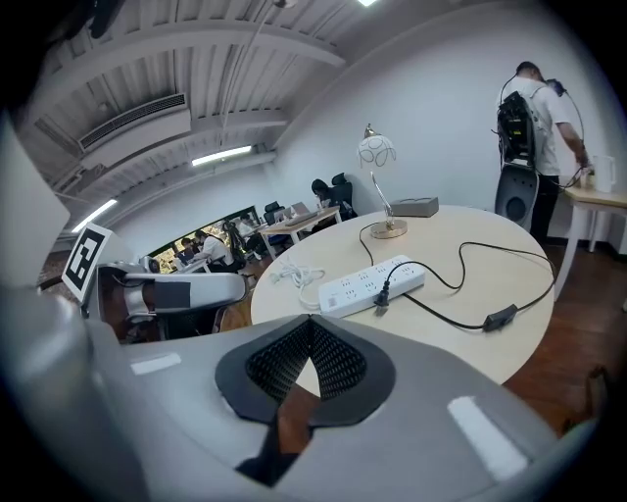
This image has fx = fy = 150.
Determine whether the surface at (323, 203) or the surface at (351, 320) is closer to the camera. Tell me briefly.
Going with the surface at (351, 320).
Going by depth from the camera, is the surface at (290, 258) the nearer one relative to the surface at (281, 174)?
Yes.
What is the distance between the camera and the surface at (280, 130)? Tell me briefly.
Depth: 2.67 metres.
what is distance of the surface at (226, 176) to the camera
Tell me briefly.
Maybe 3.29 metres.
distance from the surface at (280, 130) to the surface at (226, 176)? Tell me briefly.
Roughly 1.80 metres.
